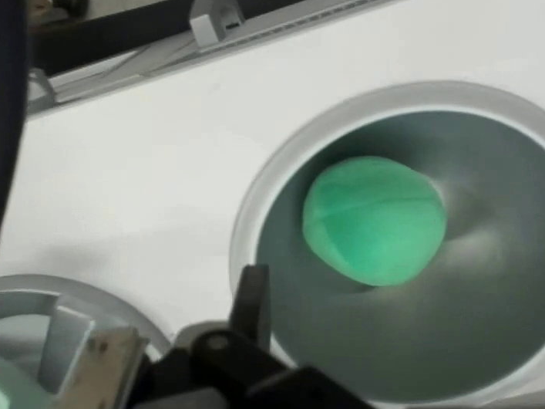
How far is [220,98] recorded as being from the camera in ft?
0.702

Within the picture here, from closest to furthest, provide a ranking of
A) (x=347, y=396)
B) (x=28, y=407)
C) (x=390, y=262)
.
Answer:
(x=347, y=396)
(x=28, y=407)
(x=390, y=262)

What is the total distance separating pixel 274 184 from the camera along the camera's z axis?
0.735ft

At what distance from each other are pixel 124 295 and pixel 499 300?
0.554ft

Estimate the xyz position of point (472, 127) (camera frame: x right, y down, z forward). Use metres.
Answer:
(0.077, -0.030, 0.214)

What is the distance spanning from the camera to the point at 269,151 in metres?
0.221

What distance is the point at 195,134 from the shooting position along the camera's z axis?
22.0 cm

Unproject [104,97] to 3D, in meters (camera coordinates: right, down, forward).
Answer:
(-0.061, -0.039, 0.217)

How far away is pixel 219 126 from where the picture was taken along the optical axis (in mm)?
218

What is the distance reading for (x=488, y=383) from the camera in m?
0.254

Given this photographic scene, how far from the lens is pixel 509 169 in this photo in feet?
0.743

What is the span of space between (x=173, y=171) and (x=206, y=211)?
20 mm

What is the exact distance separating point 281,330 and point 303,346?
1.3 cm

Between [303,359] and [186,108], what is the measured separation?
12.2cm

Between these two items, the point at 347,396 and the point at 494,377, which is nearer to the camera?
the point at 347,396

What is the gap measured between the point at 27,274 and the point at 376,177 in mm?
152

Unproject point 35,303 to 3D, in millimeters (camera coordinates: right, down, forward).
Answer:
(-97, 41, 241)

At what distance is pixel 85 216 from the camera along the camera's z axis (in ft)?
0.774

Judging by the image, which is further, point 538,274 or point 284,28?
point 538,274

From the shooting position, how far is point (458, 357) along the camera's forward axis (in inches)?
10.17

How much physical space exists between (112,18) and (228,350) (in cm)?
59.0

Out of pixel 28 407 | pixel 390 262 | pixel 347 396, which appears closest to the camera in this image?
pixel 347 396

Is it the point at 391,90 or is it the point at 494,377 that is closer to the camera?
the point at 391,90
